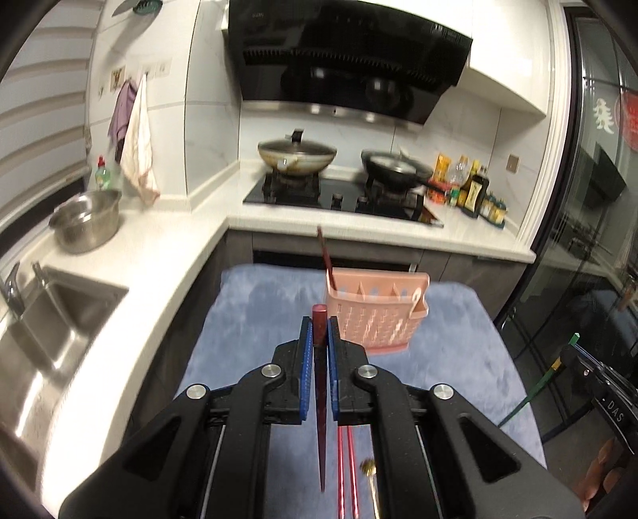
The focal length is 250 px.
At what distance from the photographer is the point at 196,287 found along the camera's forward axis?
0.563 m

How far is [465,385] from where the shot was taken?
0.377 meters

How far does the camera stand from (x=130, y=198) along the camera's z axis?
2.181ft

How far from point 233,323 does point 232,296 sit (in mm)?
83

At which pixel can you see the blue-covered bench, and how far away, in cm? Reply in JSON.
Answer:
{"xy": [459, 359], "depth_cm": 43.3}

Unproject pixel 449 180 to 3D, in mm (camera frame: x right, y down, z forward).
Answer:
(726, -442, 1185)

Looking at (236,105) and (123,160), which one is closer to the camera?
(123,160)

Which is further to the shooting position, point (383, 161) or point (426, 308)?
point (383, 161)

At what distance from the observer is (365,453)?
10.89 inches

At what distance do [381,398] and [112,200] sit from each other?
784 millimetres

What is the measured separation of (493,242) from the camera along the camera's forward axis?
0.850 m

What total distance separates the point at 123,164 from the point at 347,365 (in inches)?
33.49

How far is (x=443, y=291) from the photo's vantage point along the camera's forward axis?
62.2 centimetres

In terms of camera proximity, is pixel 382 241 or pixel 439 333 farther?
pixel 382 241

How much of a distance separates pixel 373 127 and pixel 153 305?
1.188 m

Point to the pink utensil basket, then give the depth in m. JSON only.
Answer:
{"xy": [377, 315], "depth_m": 0.382}

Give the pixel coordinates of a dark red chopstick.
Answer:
(320, 400)

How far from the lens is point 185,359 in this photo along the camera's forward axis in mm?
492

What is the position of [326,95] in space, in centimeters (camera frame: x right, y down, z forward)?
(3.2, -73.0, 91.8)

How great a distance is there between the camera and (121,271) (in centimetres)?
43.4
